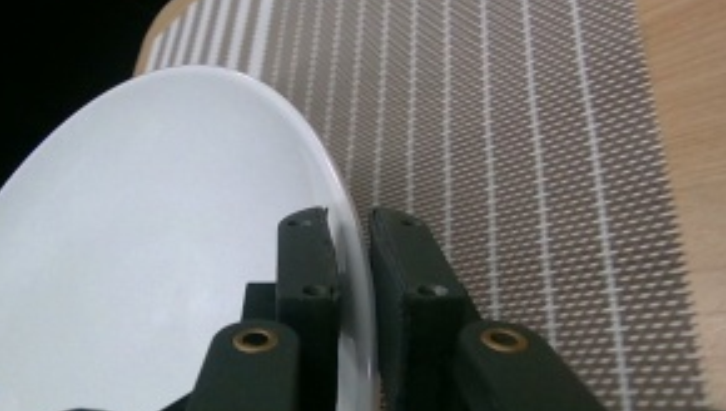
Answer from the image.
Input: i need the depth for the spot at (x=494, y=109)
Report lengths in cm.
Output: 15.2
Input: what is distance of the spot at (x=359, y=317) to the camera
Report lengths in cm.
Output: 8.8
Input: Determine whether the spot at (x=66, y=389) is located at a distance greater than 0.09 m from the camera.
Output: yes
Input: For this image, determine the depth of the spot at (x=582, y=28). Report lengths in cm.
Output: 14.3
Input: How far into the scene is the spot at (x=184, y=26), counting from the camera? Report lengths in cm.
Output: 35.5
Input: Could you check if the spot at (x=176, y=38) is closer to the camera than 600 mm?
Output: yes
